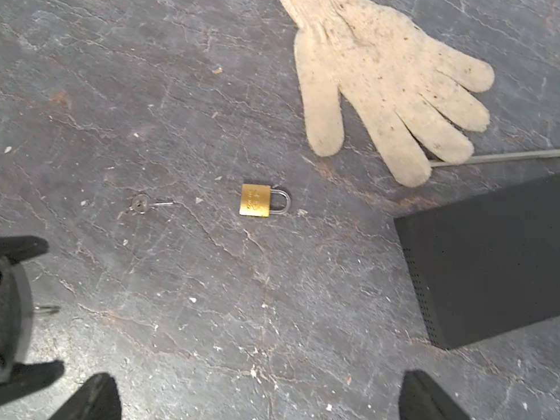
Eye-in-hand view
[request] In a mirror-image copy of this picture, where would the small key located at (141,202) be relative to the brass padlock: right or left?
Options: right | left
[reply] right
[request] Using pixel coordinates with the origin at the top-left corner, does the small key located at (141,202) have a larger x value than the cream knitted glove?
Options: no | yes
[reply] no
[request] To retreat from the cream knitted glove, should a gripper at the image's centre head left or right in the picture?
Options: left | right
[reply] left
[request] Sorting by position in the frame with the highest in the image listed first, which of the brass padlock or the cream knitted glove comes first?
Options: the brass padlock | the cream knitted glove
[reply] the cream knitted glove
